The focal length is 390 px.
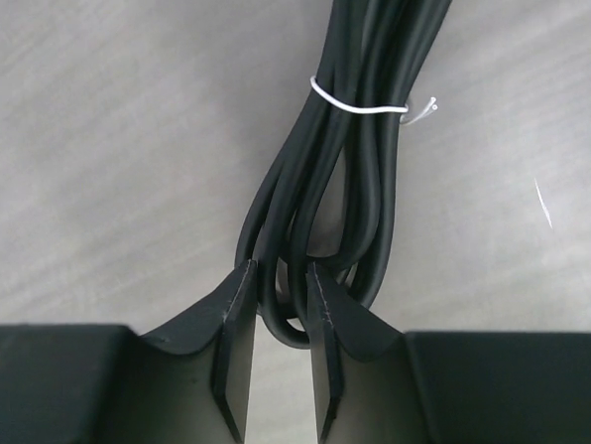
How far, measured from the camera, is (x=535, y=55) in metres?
0.13

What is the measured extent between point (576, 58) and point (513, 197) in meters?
0.05

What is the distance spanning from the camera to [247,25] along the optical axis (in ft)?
0.46

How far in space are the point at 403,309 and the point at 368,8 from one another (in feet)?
0.37

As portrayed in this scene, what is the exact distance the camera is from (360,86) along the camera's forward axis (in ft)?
0.42

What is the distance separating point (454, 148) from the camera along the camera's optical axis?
13.9 centimetres

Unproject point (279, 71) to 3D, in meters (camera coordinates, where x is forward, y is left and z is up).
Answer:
(0.143, 0.006, 0.056)

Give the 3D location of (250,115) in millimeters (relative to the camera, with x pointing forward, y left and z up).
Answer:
(150, 18, 41)

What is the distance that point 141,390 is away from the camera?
0.128ft

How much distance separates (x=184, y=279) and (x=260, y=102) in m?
0.09

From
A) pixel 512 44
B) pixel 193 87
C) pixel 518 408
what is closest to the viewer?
pixel 518 408

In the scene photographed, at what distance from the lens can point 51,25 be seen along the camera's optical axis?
0.15 metres

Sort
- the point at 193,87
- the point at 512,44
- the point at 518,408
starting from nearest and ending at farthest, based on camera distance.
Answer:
the point at 518,408 < the point at 512,44 < the point at 193,87

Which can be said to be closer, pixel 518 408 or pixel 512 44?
pixel 518 408

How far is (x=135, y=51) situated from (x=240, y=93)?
0.152 feet

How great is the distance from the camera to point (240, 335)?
3.44 inches

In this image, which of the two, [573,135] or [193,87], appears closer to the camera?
[573,135]

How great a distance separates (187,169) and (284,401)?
4.63 inches

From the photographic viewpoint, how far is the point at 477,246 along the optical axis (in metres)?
0.15

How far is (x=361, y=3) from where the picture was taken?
0.392 feet

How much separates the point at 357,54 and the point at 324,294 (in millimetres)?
76

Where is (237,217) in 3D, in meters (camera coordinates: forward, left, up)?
(0.163, 0.024, 0.002)

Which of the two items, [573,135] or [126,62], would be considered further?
[126,62]
